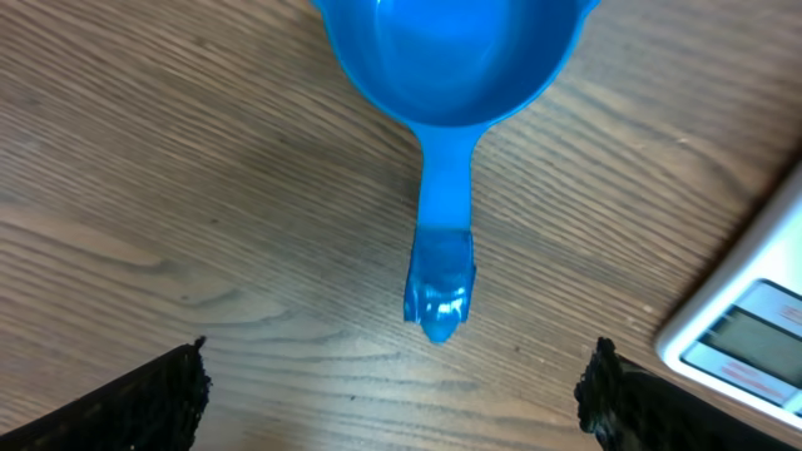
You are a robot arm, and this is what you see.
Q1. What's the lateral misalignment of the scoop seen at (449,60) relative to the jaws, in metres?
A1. 0.021 right

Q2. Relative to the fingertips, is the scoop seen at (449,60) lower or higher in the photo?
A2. higher

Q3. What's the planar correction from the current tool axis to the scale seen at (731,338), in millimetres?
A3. 162 right, 64 down

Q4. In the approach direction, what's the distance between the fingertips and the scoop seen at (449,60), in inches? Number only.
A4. 4.9

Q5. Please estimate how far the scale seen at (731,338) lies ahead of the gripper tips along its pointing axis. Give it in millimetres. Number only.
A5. 83

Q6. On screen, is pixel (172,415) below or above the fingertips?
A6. below

